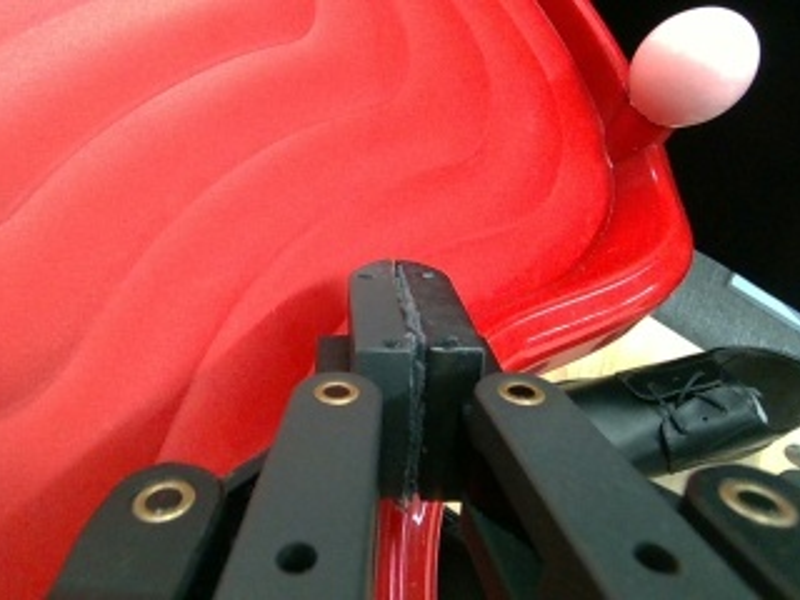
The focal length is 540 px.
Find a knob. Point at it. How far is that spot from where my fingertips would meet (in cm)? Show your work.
Where the fingertips would meet: pixel (388, 309), depth ≈ 11.2 cm
Knob: pixel (693, 66), depth ≈ 14.0 cm
Ahead = object depth - fingertip depth = 14.0 - 11.2 = 2.8 cm
Right of the fingertips ≈ 8.2 cm
Down from the fingertips ≈ -6.3 cm
Straight-line distance = sqrt(ahead^2 + right^2 + down^2) = sqrt(2.8^2 + 8.2^2 + (-6.3)^2) = 10.7 cm
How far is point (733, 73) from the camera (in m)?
0.138
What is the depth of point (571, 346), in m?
0.121
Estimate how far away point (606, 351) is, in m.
0.530
